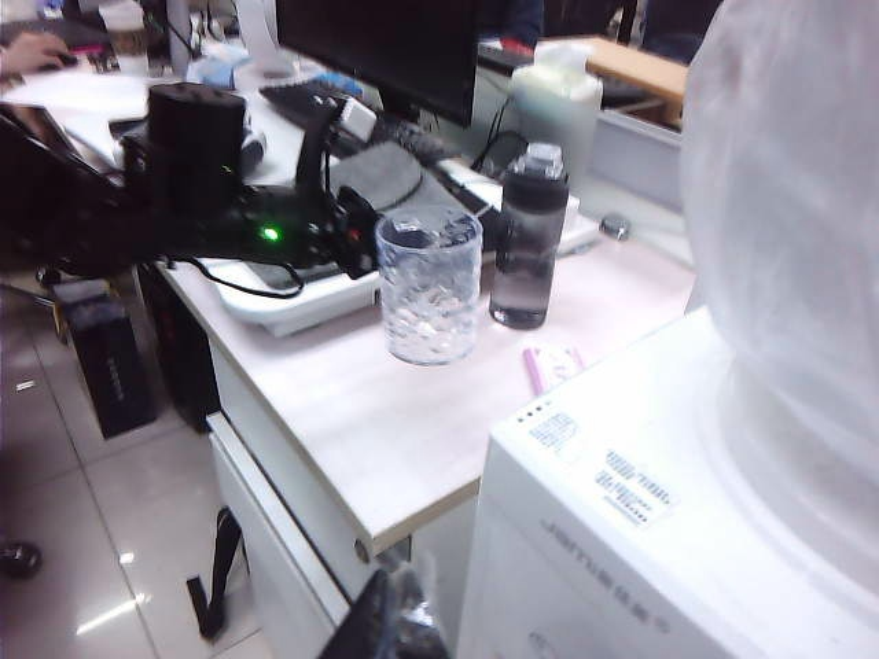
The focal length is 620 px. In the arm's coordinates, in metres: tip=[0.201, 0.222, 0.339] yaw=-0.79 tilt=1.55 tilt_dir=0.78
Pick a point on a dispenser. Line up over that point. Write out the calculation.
Dispenser: pixel (644, 494)
Where the gripper would land: below the image
Error right in the image ≈ 0.097 m
Error up in the image ≈ 0.133 m
Image right, in the arm's axes = (cos(yaw), sin(yaw)) = (cos(-0.79), sin(-0.79)) = (0.704, -0.710)
Image up, in the arm's axes = (-sin(yaw), cos(yaw)) = (0.710, 0.704)
Move = error right × image right + error up × image up = 0.097 × (0.704, -0.710) + 0.133 × (0.710, 0.704) = (0.163, 0.025) m
New position = tip + move = (0.201, 0.222) + (0.163, 0.025) = (0.364, 0.247) m
Distance to move = √(0.163² + 0.025²) = 0.165 m
Lined up before moving (within 0.02 m)? 0.165 ≥ 0.02, so no
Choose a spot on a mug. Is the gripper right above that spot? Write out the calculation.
Mug: pixel (427, 283)
Where the gripper would land: below the image
Error right in the image ≈ -0.008 m
Error up in the image ≈ 0.356 m
Image right, in the arm's axes = (cos(yaw), sin(yaw)) = (cos(-0.79), sin(-0.79)) = (0.704, -0.710)
Image up, in the arm's axes = (-sin(yaw), cos(yaw)) = (0.710, 0.704)
Move = error right × image right + error up × image up = -0.008 × (0.704, -0.710) + 0.356 × (0.710, 0.704) = (0.247, 0.256) m
New position = tip + move = (0.201, 0.222) + (0.247, 0.256) = (0.448, 0.478) m
Distance to move = √(0.247² + 0.256²) = 0.356 m
Lined up (within 0.02 m)? 0.356 ≥ 0.02, so no
